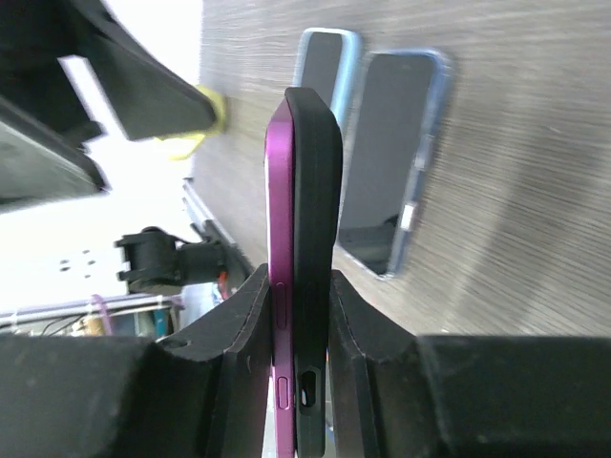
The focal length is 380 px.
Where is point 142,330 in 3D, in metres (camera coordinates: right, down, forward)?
(-0.405, 0.252, 0.917)

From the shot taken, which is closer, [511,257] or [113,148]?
[511,257]

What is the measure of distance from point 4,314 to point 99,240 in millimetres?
221

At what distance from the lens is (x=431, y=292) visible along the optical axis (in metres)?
0.235

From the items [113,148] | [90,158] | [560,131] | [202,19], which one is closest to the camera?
[90,158]

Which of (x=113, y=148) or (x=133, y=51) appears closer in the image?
(x=133, y=51)

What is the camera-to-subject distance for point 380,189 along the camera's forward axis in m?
0.257

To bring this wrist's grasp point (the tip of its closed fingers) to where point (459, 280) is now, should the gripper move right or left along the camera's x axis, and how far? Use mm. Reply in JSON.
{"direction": "right", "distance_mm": 91}

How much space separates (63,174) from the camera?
0.447 ft

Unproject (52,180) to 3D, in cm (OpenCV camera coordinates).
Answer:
(-9.7, -1.8, 14.0)

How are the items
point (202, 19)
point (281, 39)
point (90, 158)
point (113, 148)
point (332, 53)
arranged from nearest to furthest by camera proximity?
point (90, 158), point (332, 53), point (281, 39), point (202, 19), point (113, 148)

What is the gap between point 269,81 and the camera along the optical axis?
16.57 inches

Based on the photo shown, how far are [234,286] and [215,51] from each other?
14.59 inches

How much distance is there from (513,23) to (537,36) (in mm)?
16

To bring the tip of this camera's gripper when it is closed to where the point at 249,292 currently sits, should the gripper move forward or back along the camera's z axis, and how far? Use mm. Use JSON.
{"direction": "back", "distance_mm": 42}

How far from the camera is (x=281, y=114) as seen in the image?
0.343 feet

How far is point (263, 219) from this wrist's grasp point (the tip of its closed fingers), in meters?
0.313

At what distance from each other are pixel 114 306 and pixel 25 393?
916 mm

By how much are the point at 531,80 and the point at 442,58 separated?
51 mm

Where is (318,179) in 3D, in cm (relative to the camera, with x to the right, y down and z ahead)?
(0.3, -1.3, 9.7)

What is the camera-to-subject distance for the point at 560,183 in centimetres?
16.6

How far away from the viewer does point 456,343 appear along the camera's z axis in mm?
34

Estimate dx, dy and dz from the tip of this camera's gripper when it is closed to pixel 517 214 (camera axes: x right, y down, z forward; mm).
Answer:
(107, -25, 34)

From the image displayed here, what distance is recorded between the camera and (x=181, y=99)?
18.7 centimetres

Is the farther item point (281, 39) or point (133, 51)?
point (281, 39)

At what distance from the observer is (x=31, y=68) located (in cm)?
19.1

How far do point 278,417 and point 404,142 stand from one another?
173 millimetres
